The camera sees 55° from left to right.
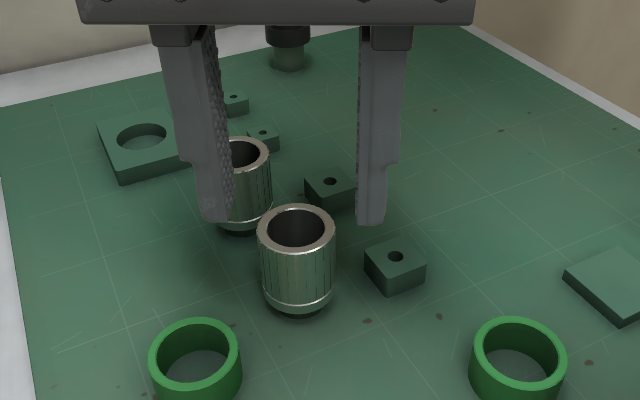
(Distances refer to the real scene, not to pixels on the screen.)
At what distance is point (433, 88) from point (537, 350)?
0.760 feet

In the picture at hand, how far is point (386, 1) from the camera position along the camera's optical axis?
16.5 centimetres

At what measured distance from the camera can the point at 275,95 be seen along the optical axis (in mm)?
427

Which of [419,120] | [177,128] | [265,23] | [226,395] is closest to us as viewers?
[265,23]

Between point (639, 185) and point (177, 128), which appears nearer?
point (177, 128)

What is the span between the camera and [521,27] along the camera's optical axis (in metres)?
0.695

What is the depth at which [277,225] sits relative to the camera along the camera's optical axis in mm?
261

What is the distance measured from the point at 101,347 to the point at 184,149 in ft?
0.335

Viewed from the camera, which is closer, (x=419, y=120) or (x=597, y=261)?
(x=597, y=261)

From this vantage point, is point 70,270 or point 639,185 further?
point 639,185

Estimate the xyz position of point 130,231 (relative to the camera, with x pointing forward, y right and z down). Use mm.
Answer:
(317, -98, 16)

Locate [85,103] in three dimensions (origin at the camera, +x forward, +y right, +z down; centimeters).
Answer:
(42.2, -16.2, -6.7)

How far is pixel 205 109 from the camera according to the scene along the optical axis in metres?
0.205

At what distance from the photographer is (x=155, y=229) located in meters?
0.318

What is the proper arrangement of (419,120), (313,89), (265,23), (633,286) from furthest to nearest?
(313,89) → (419,120) → (633,286) → (265,23)

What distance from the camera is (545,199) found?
1.089 ft

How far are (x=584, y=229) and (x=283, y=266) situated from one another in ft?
0.542

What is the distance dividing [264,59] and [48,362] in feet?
0.947

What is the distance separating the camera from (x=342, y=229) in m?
0.315

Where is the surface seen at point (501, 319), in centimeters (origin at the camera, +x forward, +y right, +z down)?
(24.4, 7.3, 4.8)

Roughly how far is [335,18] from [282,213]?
108 millimetres

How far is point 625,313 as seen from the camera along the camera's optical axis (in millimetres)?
260

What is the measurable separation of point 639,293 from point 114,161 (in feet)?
0.907
